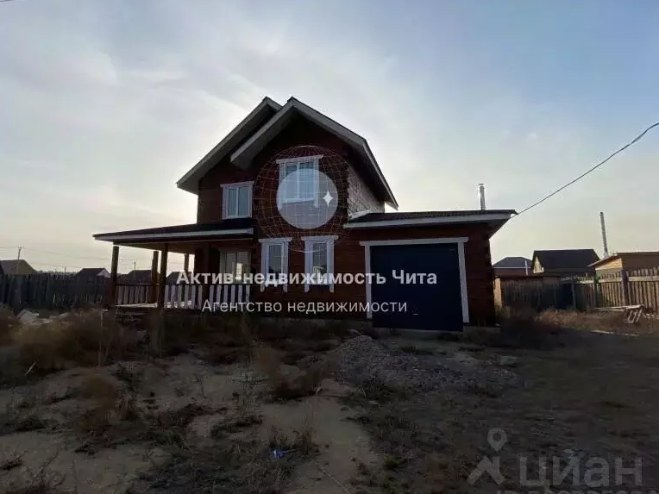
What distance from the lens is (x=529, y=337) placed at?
35.6ft

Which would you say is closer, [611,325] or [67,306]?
[611,325]

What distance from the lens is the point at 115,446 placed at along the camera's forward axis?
4.39m

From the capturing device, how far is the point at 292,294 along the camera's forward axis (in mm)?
13536

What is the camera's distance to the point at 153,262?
1647 centimetres

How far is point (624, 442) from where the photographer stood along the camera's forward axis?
4.54 m

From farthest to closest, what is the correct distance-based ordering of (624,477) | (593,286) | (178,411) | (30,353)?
(593,286), (30,353), (178,411), (624,477)

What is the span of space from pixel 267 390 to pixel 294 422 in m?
1.27

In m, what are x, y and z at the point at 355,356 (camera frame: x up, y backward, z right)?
(-2.20, -8.49, 0.51)

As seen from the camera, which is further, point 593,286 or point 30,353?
point 593,286

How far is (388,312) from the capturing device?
12.6 meters

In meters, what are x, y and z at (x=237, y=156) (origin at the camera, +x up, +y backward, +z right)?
(3.25, -14.53, -3.31)

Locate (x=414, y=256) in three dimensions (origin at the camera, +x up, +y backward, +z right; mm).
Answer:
(-262, -12422, 2480)

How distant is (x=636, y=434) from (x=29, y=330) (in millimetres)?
11318

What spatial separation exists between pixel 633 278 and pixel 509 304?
6.31 meters

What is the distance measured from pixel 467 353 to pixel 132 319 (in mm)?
10620

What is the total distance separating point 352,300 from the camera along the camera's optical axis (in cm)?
1283

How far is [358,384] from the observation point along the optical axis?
269 inches

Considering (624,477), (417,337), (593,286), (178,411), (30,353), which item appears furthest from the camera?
(593,286)

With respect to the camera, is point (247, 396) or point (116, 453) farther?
point (247, 396)

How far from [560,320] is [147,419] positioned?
15.9 meters

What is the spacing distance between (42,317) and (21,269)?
41.2 metres

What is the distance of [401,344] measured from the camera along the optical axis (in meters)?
10.4
